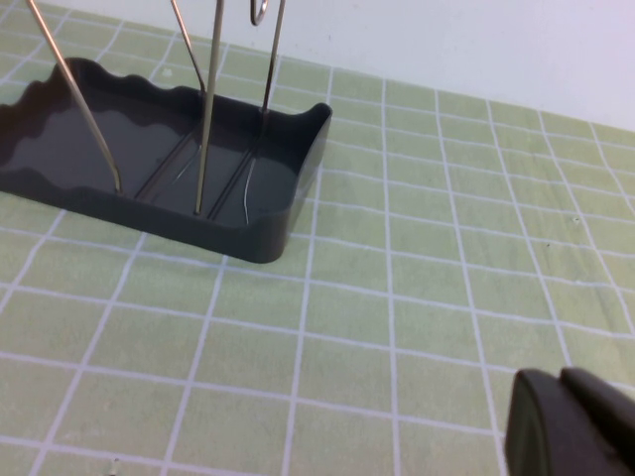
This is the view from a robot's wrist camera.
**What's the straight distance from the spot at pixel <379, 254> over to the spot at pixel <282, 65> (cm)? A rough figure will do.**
roughly 25 cm

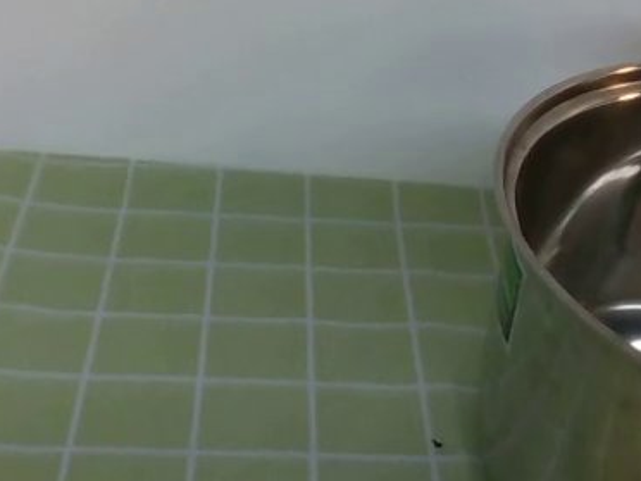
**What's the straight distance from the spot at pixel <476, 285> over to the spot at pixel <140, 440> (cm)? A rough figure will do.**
roughly 21 cm

